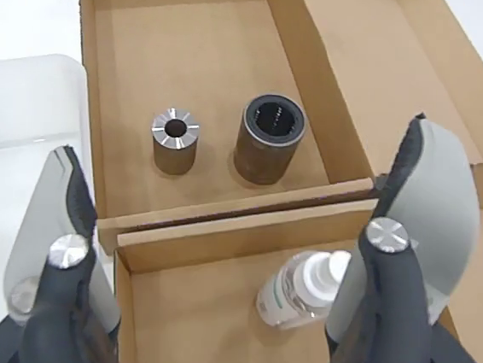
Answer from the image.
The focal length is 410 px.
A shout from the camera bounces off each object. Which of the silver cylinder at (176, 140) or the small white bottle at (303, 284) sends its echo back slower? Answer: The silver cylinder
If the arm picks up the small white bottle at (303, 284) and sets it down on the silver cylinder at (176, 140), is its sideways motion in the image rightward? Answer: No
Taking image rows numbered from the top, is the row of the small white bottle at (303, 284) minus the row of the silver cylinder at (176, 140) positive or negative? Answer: Positive
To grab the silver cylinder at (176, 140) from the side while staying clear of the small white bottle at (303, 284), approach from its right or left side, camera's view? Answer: Left
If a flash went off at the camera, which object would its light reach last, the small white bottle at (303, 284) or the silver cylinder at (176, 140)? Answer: The silver cylinder
